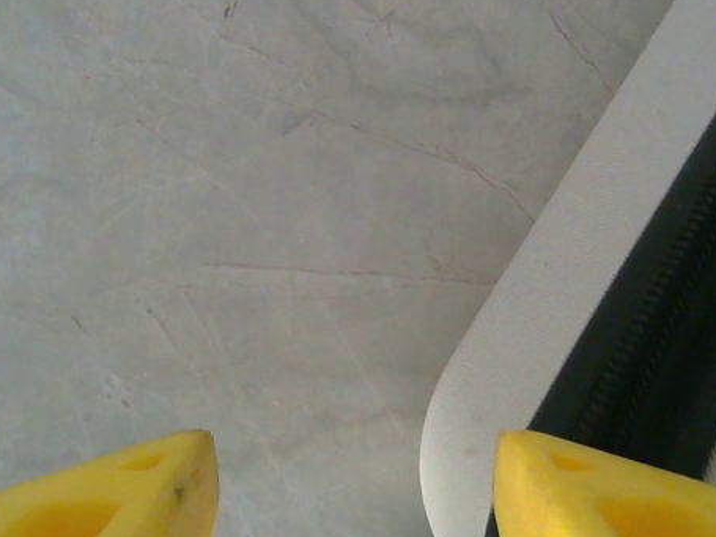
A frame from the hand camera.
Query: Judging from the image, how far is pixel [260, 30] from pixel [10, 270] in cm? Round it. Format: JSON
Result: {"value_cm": 10}
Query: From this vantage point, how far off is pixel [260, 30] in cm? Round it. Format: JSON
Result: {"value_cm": 19}
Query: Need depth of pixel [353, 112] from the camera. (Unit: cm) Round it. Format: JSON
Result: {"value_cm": 20}
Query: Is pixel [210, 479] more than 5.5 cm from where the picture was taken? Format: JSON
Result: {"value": true}
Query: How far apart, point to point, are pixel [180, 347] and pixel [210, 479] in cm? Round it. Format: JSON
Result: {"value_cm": 10}
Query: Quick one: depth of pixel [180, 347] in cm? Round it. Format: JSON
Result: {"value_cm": 19}
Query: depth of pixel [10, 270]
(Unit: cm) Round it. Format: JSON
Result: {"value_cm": 18}
